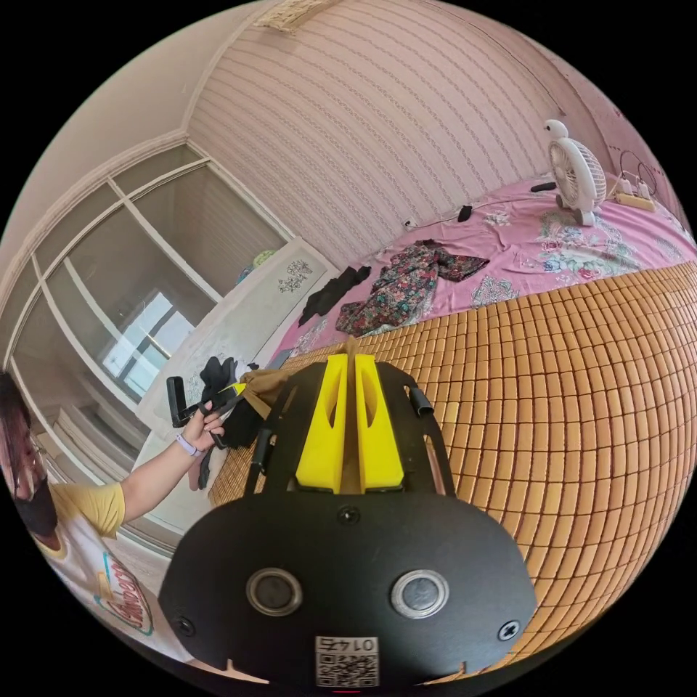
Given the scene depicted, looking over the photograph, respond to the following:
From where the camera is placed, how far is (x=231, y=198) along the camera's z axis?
152.1 cm

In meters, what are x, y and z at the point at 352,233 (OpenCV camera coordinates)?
(0.024, -1.041, 1.584)

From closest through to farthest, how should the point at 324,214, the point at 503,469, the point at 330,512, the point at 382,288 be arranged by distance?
the point at 330,512 < the point at 503,469 < the point at 382,288 < the point at 324,214

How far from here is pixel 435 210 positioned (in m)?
1.168

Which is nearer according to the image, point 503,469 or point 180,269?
point 503,469

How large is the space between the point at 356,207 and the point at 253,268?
1.094 m

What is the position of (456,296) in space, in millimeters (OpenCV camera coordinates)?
(313, -169, 537)

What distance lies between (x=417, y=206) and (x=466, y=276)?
1.056 metres

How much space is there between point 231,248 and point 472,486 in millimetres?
2742

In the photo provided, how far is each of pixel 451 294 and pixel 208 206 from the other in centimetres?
266.0

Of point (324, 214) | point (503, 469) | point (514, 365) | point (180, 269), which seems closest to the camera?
point (503, 469)

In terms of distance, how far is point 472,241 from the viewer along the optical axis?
2.185 ft

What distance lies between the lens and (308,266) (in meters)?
1.750

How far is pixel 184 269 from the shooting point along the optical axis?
1.164m

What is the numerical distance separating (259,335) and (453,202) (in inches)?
66.80

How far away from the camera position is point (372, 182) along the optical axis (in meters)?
1.185

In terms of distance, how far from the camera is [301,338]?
1320 mm

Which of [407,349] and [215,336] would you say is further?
[215,336]

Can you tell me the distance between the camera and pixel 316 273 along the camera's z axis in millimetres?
1783

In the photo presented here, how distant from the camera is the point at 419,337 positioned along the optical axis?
21.32 inches

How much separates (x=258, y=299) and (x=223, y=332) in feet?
1.220

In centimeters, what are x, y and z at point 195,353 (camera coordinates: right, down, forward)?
(-104.2, -0.1, 114.9)

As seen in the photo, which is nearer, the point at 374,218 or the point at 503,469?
the point at 503,469
